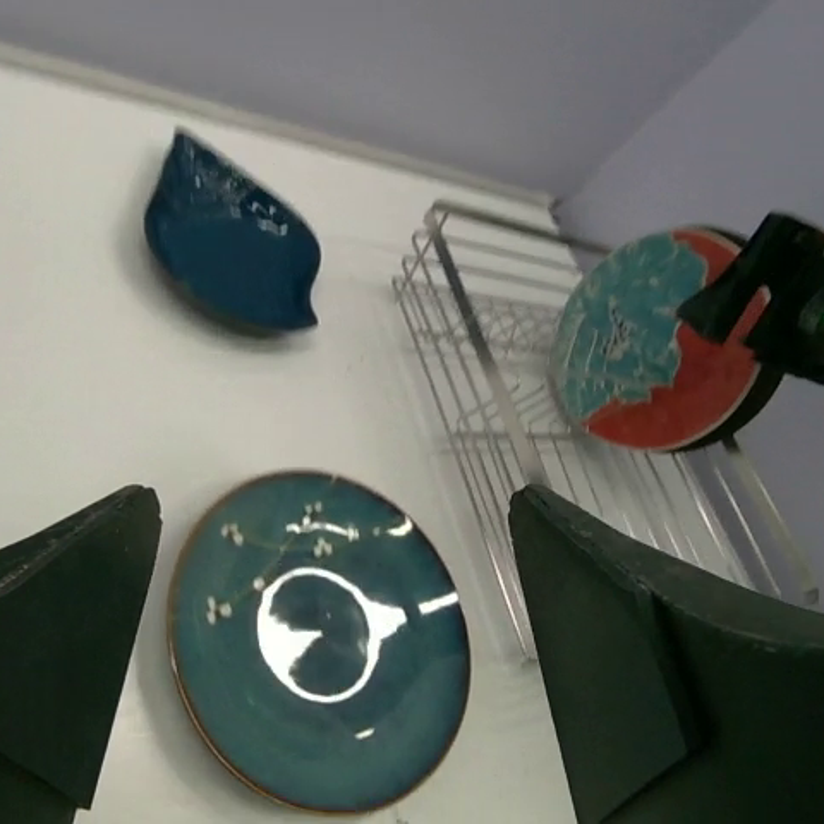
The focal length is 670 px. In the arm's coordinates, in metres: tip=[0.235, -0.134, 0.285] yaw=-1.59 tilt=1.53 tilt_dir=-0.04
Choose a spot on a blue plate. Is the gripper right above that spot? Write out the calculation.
Blue plate: at (318, 642)
Spot straight below the gripper: (82, 729)
Error right in the image ≈ 0.132 m
Error up in the image ≈ 0.066 m
Image right, in the arm's axes = (cos(yaw), sin(yaw)) = (cos(-1.59), sin(-1.59)) = (-0.019, -1.000)
Image up, in the arm's axes = (-sin(yaw), cos(yaw)) = (1.000, -0.019)
Move = error right × image right + error up × image up = 0.132 × (-0.019, -1.000) + 0.066 × (1.000, -0.019) = (0.063, -0.133) m
Goal = tip + move = (0.235, -0.134) + (0.063, -0.133) = (0.298, -0.267) m
Length of the move = √(0.063² + (-0.133)²) = 0.147 m
Lined up (within 0.02 m)? 0.147 ≥ 0.02, so no
